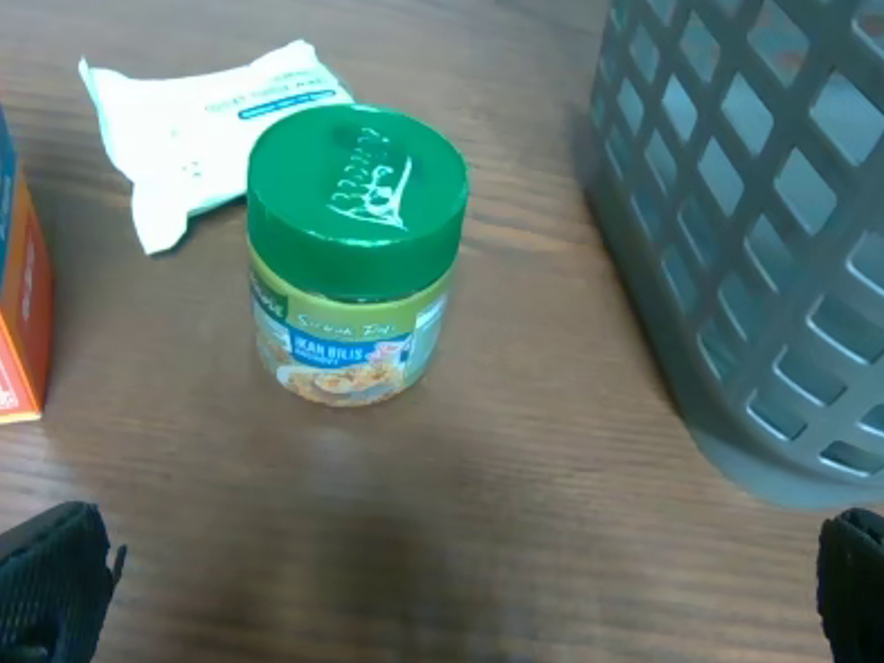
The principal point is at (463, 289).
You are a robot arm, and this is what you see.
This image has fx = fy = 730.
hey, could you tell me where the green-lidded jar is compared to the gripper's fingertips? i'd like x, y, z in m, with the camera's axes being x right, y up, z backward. (-0.028, 0.044, -0.103)
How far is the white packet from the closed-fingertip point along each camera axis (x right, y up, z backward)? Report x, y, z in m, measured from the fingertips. (-0.102, 0.107, -0.200)
